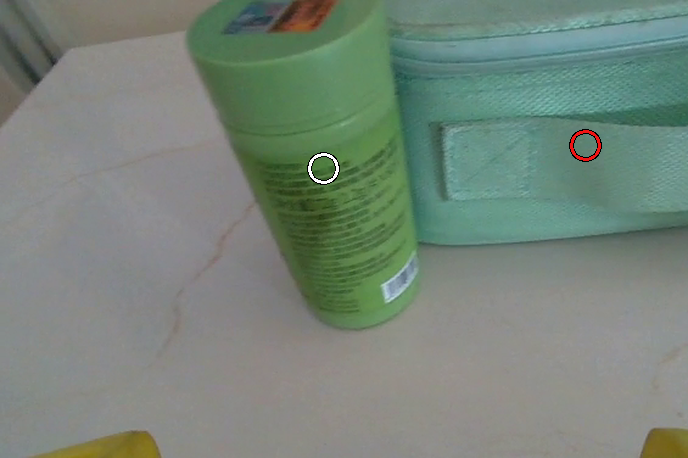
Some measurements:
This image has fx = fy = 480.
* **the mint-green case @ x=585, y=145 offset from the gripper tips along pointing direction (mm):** 85
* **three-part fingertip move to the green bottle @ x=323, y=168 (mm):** 20 left, then 43 up, then 56 forward
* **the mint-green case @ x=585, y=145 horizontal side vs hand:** right
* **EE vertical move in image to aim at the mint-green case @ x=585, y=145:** up
